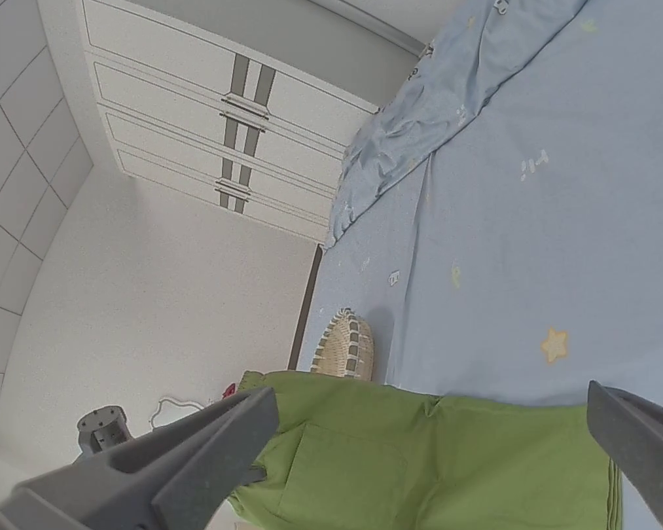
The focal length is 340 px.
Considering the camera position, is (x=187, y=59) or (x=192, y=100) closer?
(x=187, y=59)

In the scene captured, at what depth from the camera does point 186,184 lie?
2.453 m

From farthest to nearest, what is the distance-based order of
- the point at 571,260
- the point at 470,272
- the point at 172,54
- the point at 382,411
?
the point at 172,54, the point at 470,272, the point at 382,411, the point at 571,260

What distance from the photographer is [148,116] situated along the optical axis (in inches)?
69.99

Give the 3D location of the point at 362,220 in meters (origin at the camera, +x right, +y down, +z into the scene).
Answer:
(0.099, -0.146, 1.123)

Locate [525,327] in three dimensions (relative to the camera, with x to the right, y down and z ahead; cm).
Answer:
(20.6, 7.3, 32.9)

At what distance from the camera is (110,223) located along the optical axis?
3.589 meters

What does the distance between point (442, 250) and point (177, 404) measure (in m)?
3.669

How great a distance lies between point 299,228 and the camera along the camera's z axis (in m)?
2.672

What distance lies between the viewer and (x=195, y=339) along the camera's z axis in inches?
140.35

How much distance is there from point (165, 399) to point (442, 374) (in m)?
3.688

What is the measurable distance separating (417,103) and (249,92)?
1001 millimetres

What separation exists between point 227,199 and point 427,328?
2269 millimetres

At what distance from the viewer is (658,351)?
178 mm

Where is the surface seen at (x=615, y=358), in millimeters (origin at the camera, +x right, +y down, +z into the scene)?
(227, 86, 214)

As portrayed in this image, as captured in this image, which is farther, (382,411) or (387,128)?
(387,128)

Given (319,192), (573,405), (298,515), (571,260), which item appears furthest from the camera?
(319,192)

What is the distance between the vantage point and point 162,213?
12.197 feet

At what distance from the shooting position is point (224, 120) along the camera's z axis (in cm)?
168.2

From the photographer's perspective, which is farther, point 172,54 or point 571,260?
point 172,54

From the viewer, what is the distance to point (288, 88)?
4.513 feet

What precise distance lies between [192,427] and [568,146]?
1.424 ft

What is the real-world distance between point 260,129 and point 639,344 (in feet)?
5.810
